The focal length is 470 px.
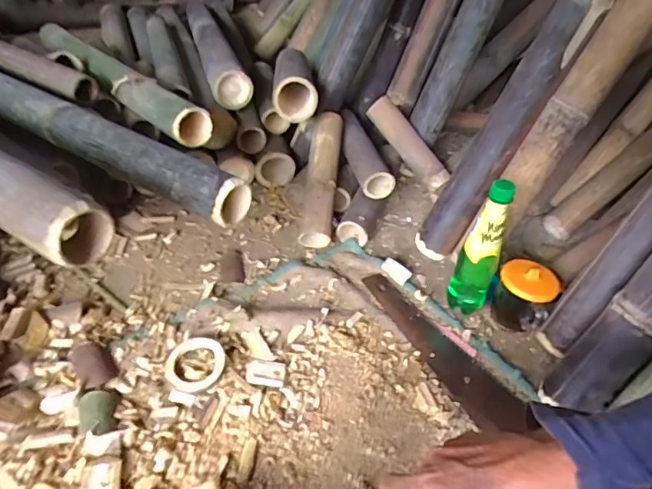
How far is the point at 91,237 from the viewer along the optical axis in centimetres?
44.3

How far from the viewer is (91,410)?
0.52m

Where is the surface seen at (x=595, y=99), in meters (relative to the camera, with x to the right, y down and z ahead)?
(0.360, -0.194, 0.623)

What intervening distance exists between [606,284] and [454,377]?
0.23 meters

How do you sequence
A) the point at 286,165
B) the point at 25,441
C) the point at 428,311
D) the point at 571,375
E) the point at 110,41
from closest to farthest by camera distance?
the point at 25,441 → the point at 571,375 → the point at 428,311 → the point at 286,165 → the point at 110,41

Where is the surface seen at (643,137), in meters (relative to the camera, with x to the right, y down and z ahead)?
(0.580, -0.196, 0.854)

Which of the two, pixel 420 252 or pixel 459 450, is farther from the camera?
pixel 420 252

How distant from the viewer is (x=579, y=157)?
3.056 feet

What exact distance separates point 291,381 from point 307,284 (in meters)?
0.17

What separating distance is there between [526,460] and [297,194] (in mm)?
627

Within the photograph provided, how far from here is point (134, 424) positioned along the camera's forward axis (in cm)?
52.3

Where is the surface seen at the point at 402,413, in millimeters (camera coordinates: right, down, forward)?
(95, 209, 579)

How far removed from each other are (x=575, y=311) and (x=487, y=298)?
0.13m

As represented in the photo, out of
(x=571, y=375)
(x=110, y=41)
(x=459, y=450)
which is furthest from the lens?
(x=110, y=41)

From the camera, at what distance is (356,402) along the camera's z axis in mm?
583

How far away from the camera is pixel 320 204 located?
797mm

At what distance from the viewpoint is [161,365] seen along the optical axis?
0.59 m

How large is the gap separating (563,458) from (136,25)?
58.99 inches

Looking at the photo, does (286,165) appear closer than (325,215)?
No

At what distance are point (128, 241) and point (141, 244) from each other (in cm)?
2.3

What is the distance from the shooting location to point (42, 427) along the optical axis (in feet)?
1.68

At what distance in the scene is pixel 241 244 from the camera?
0.80m
